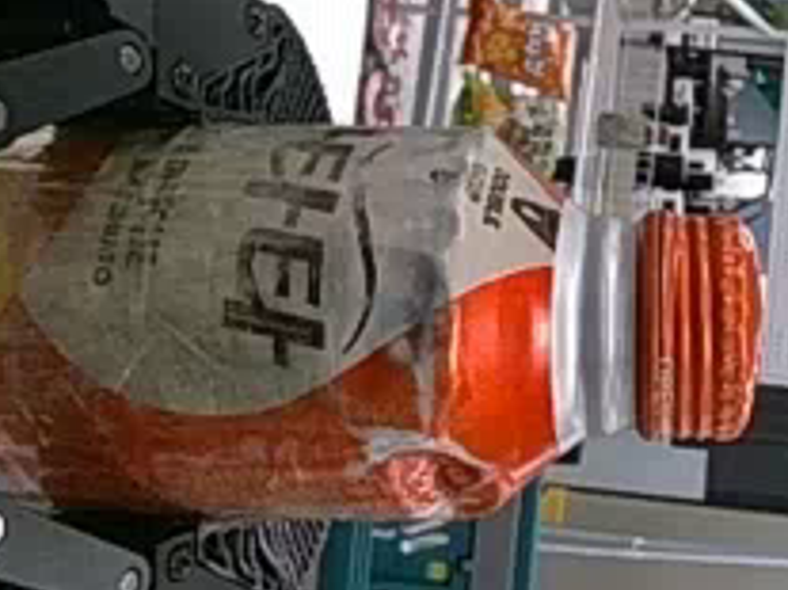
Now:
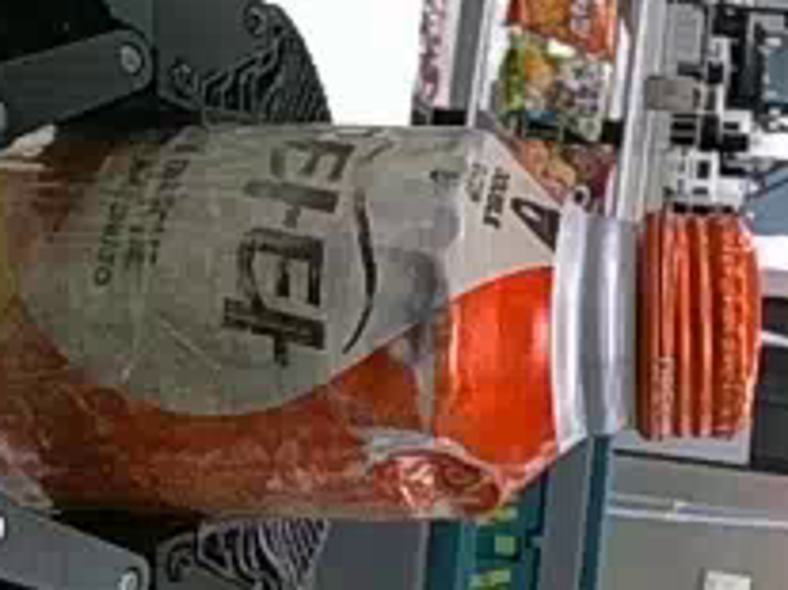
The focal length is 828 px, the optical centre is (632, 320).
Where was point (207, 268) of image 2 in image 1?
moved
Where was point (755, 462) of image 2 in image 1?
[711, 497]
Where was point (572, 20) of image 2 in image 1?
[527, 59]
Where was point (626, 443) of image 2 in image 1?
[585, 479]
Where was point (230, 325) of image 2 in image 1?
moved
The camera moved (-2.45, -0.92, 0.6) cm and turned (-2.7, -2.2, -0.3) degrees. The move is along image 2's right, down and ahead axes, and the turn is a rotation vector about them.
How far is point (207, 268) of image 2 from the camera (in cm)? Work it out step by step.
Same point in image 1: it moved, so can't triangulate
Depth ≈ 12.0 cm
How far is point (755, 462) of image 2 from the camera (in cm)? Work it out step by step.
Same point in image 1: (711, 497)
Lens distortion: small
With the camera's turn undone = (711, 497) rotated by (2.7, 2.2, 0.3) degrees = (742, 458)
Shift in x = 742 - 755 = -13 px
Pixels from centre = 742 - 632 = 110 px
Depth = (focal length * move right - pixels from centre * move ahead) / shift = (828 * (-2.45) - 110 * 0.6) / (-13) = (-2028.6 - 66) / (-13) = -2094.6 / (-13) = 161.1 cm
